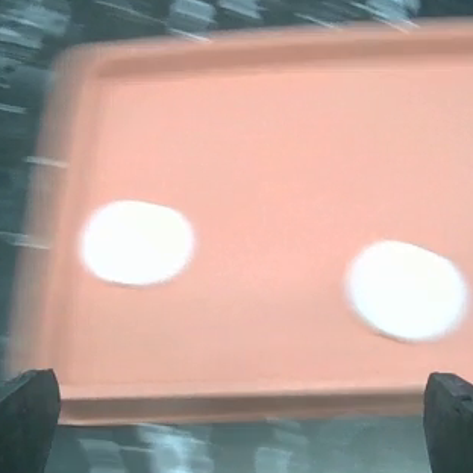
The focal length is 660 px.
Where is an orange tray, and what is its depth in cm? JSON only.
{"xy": [446, 135], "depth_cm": 40.1}
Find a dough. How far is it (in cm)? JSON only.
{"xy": [405, 285], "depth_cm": 36.5}
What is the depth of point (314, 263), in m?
0.37
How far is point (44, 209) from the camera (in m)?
0.40
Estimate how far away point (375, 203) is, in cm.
38.5
